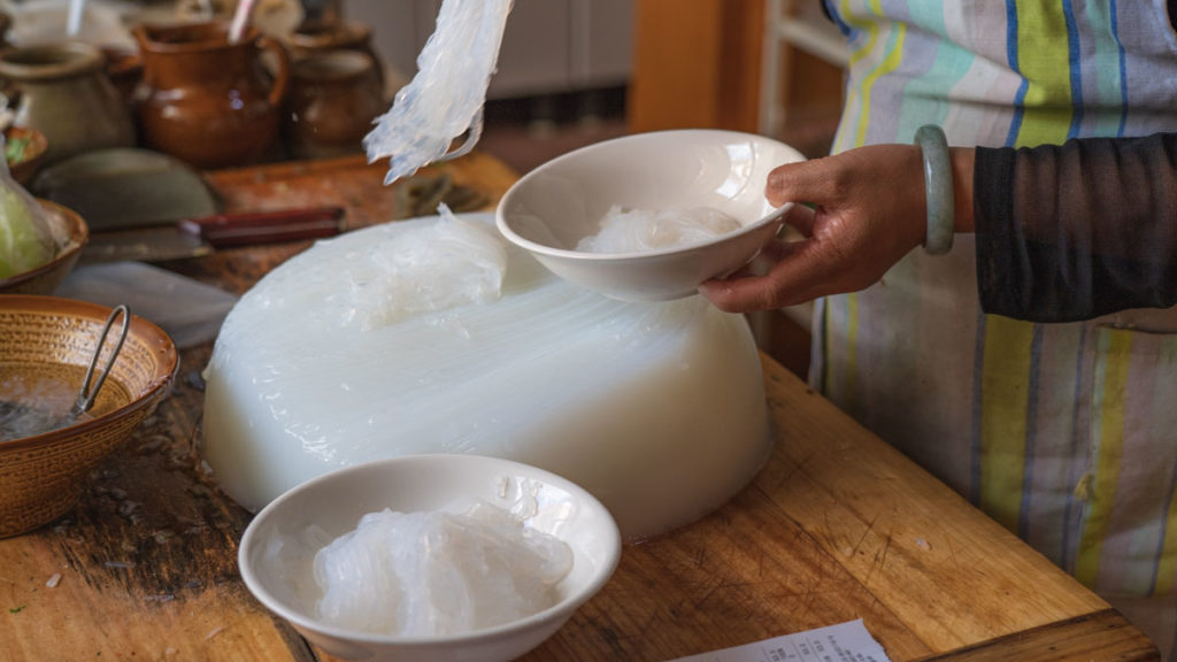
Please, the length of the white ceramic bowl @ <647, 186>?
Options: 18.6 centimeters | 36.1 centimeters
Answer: 18.6 centimeters
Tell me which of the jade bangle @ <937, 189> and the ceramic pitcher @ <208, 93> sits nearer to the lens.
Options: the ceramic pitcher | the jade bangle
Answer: the jade bangle
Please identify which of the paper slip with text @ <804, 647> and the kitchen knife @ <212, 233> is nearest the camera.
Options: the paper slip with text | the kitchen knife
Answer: the paper slip with text
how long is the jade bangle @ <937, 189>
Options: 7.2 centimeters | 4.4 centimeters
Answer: 7.2 centimeters
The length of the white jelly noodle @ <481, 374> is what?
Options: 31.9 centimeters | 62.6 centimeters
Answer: 31.9 centimeters
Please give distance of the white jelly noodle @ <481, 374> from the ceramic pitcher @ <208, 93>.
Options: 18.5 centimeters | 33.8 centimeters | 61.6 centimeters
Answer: 61.6 centimeters
